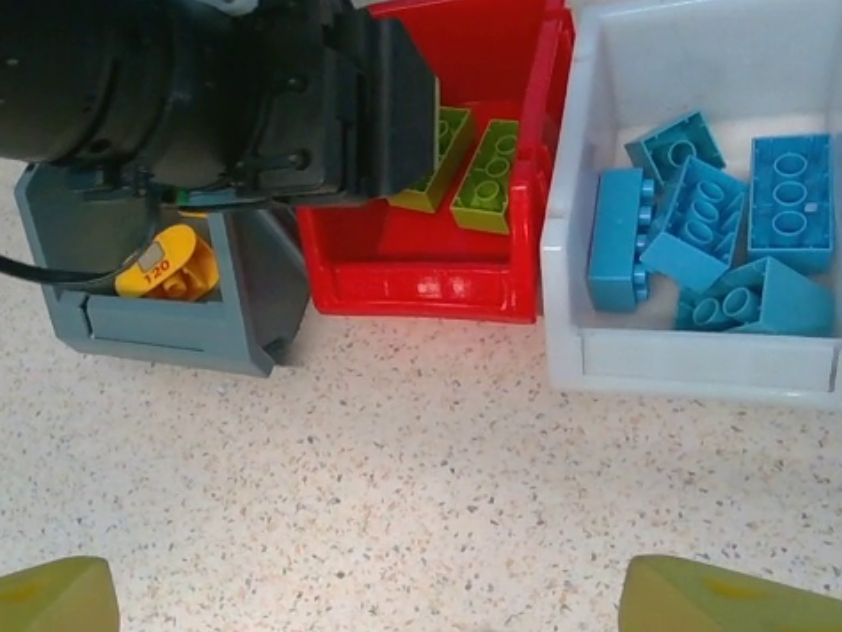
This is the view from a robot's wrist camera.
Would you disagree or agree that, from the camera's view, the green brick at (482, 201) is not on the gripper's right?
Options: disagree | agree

disagree

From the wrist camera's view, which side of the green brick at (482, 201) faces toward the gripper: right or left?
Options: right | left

left

